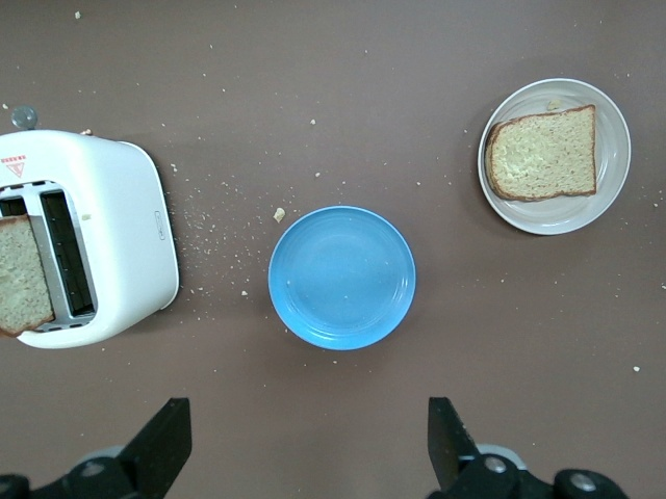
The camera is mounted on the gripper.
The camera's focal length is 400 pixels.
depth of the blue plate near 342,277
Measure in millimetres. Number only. 560
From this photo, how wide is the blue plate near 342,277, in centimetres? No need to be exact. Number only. 20
